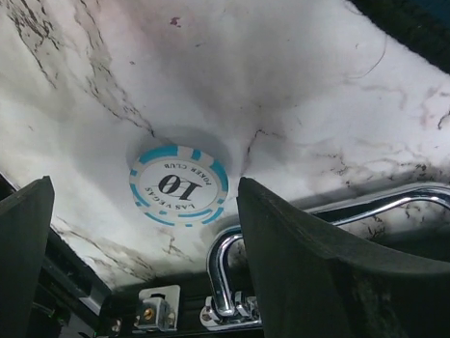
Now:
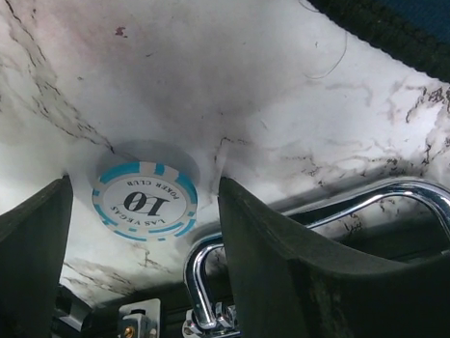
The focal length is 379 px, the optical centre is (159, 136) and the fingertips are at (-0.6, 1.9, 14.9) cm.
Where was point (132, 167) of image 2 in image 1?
[171, 150]
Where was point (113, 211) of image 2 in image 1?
[147, 192]
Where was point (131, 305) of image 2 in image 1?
[151, 290]
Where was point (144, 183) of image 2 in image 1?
[180, 166]
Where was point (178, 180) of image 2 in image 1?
[213, 166]
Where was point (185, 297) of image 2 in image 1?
[205, 286]
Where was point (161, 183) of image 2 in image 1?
[195, 168]
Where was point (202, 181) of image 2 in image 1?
[234, 170]
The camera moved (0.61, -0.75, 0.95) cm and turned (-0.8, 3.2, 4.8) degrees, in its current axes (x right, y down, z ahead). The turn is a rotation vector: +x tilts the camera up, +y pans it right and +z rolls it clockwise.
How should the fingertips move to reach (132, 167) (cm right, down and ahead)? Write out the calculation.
Match in image 1: (171, 150)
Lens distortion: small
Corrected for the turn = (171, 150) rotated by (0.8, -3.2, -4.8) degrees = (151, 145)
Parallax in y = 145 - 167 = -22 px
Pixels from centre = 145 - 136 = 9 px
Depth = (focal length * move down - pixels from centre * move ahead) / parallax = (379 * (-0.75) - 9 * 0.95) / (-22) = (-284.25 - 8.55) / (-22) = -292.8 / (-22) = 13.3 cm
Right of the camera = (x - centre x) * depth / focal length = (132 - 159) * 13.3 / 379 = -0.9 cm
Down from the camera = (y - centre y) * depth / focal length = (167 - 136) * 13.3 / 379 = 1.1 cm
Offset = (right, down, depth) - fingertips = (-0.9, 1.1, 13.3) - (-0.6, 1.9, 14.9) = (-0.3, -0.8, -1.6) cm
Would closing now pinch that exact spot? no
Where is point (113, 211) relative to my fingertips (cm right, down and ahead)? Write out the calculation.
Match in image 1: (147, 192)
Lens distortion: small
Corrected for the turn = (147, 192) rotated by (0.8, -3.2, -4.8) degrees = (130, 188)
Parallax in y = 188 - 211 = -23 px
Pixels from centre = 188 - 136 = 52 px
Depth = (focal length * move down - pixels from centre * move ahead) / parallax = (379 * (-0.75) - 52 * 0.95) / (-23) = (-284.25 - 49.4) / (-23) = -333.65 / (-23) = 14.5 cm
Right of the camera = (x - centre x) * depth / focal length = (113 - 159) * 14.5 / 379 = -1.8 cm
Down from the camera = (y - centre y) * depth / focal length = (211 - 136) * 14.5 / 379 = 2.9 cm
Offset = (right, down, depth) - fingertips = (-1.8, 2.9, 14.5) - (-0.6, 1.9, 14.9) = (-1.2, 1.0, -0.4) cm
Would closing now pinch that exact spot? yes
